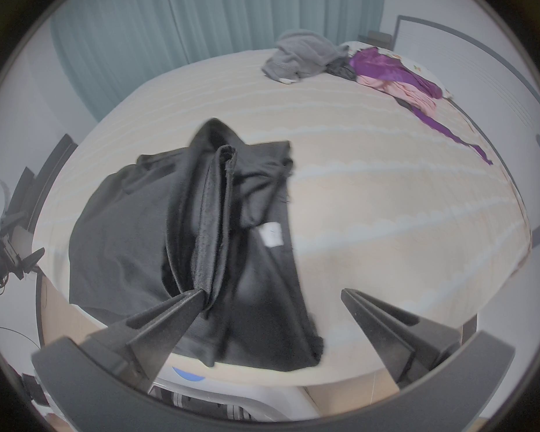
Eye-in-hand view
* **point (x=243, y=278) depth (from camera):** 4 in
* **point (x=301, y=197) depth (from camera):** 6 in
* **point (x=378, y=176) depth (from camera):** 6 in
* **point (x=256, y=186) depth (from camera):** 5 in
